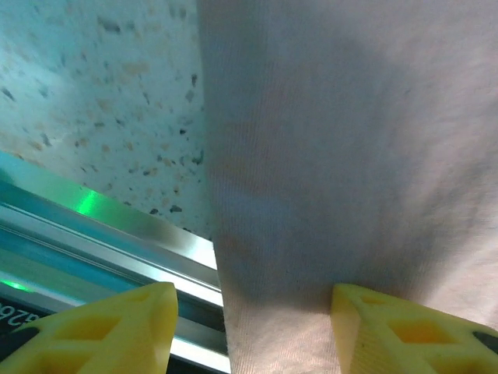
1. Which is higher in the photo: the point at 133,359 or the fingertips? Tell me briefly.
In the photo, the fingertips appear higher than the point at 133,359.
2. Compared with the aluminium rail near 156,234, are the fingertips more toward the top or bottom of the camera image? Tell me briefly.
The fingertips are nearer the bottom of the camera image than the aluminium rail near 156,234.
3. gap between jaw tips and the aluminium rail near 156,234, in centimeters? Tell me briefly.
4.1 centimetres away.
